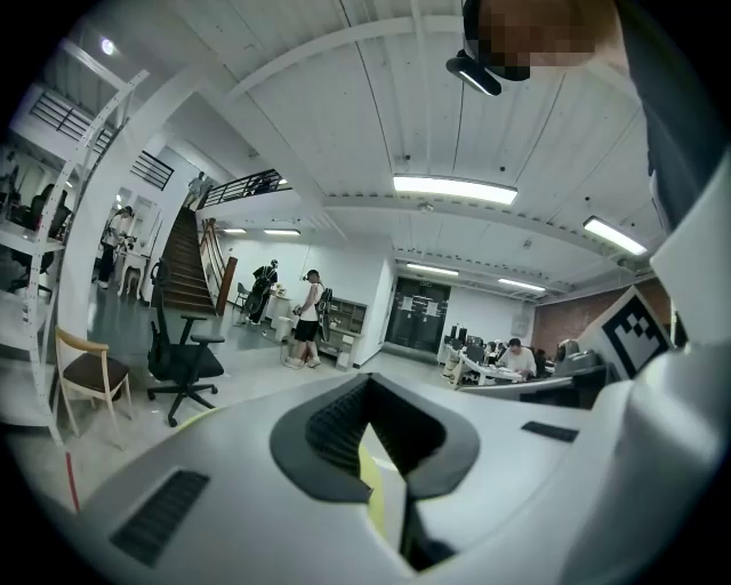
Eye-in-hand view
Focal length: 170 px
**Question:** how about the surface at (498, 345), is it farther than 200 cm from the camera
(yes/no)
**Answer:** yes

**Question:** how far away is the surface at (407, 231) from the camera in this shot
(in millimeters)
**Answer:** 3032 mm

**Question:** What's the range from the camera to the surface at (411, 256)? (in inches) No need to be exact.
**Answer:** 155 in

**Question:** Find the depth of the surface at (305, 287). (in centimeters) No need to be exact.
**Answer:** 363 cm

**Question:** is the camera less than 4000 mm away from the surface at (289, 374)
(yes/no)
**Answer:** yes

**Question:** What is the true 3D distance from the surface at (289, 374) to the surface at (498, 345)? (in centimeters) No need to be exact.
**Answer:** 382 cm

